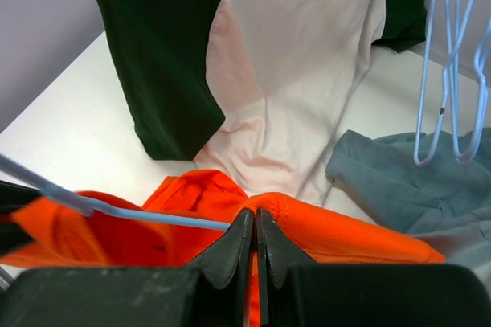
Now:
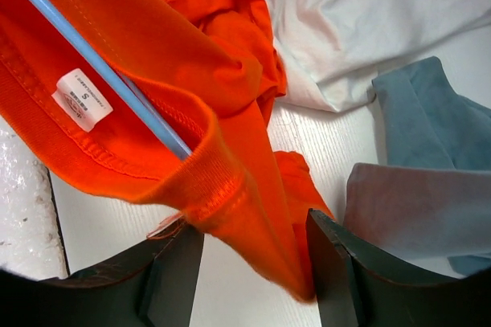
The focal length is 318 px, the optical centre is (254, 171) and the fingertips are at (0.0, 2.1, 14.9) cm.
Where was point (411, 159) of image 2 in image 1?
[389, 202]
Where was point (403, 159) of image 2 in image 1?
[385, 206]
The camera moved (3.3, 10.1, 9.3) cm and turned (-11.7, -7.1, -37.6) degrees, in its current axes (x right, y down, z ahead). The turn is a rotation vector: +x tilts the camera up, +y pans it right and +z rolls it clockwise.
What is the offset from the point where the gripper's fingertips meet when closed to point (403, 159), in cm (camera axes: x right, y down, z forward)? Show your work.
Match in image 1: (385, 206)
Lens distortion: small
Corrected for the turn = (385, 206) rotated by (11.7, 7.1, 37.6) degrees = (396, 233)
Disparity in y = 233 − 159 = 74 px
Pixels from centre = 233 − 171 = 62 px
Depth = (focal length × move down − pixels from centre × move ahead) ÷ disparity = (318 × 10.1 − 62 × 9.3) ÷ 74 = (3211.8 − 576.6) ÷ 74 = 2635.2 ÷ 74 = 35.6 cm
Right of the camera ≈ 16.8 cm
Down from the camera ≈ -1.3 cm
From the fingertips = (right, down, depth) − fingertips = (16.8, -1.3, 35.6) − (0.0, 2.1, 14.9) = (16.8, -3.4, 20.7) cm
Would closing now pinch that exact spot? no
